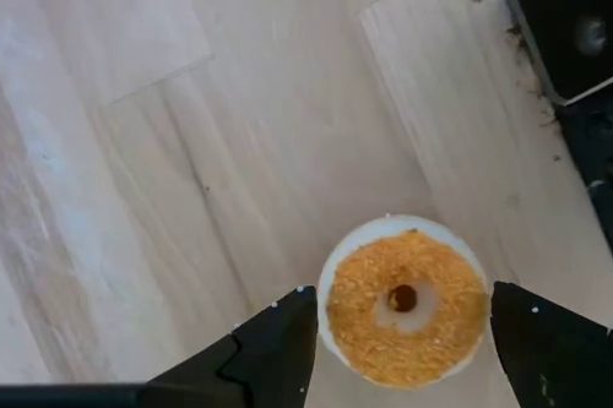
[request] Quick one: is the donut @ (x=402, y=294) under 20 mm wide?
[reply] no
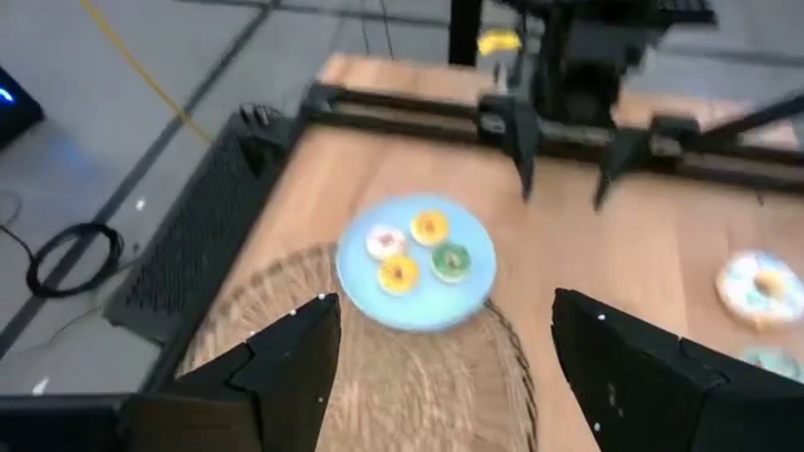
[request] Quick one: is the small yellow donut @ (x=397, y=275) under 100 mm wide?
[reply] yes
